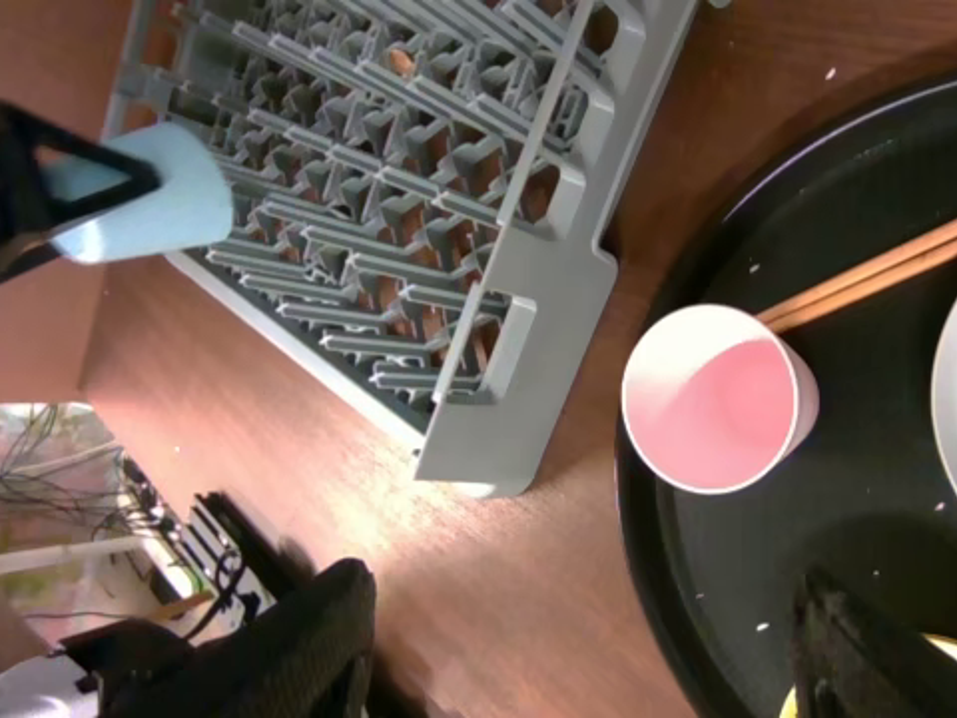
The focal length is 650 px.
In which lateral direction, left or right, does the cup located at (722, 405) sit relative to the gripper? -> right
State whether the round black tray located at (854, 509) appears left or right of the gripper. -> right
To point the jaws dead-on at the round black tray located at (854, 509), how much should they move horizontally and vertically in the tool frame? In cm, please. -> right by 13.3 and down by 12.5
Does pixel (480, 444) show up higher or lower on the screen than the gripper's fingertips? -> higher
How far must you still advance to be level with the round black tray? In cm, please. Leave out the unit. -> 18.1
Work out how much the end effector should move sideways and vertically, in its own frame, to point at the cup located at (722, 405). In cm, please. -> right by 6.8 and down by 7.7
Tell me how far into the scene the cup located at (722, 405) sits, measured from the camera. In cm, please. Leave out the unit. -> 30.7
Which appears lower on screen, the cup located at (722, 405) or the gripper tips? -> the gripper tips
